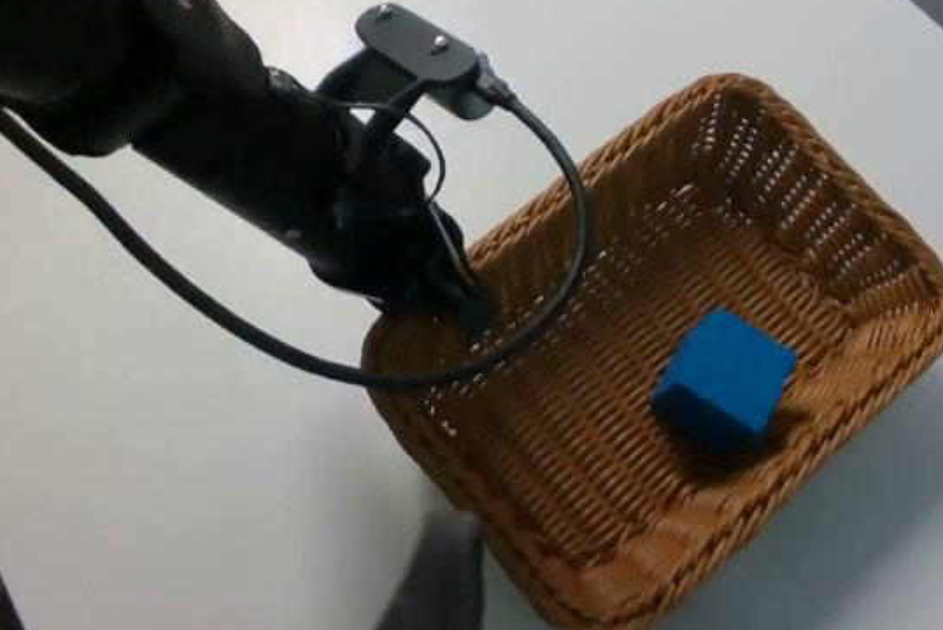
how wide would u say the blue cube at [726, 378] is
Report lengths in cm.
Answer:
About 6.0 centimeters.
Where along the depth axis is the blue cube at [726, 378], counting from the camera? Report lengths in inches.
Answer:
About 21.7 inches.
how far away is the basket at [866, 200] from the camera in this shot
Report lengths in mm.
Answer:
About 604 millimeters.
